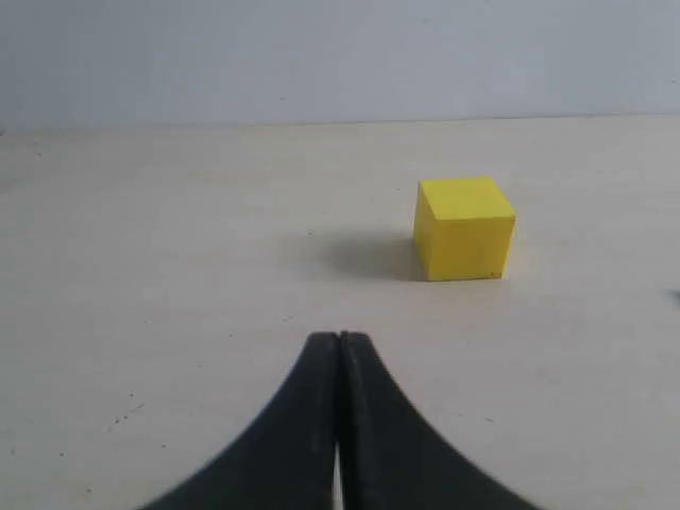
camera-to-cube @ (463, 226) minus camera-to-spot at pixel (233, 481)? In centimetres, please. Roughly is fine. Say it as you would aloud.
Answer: thirty-two centimetres
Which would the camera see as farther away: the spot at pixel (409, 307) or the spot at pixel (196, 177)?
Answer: the spot at pixel (196, 177)
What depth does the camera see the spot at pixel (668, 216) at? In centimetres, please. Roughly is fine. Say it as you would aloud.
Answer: forty-eight centimetres
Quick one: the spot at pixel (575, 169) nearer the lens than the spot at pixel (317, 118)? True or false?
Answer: true
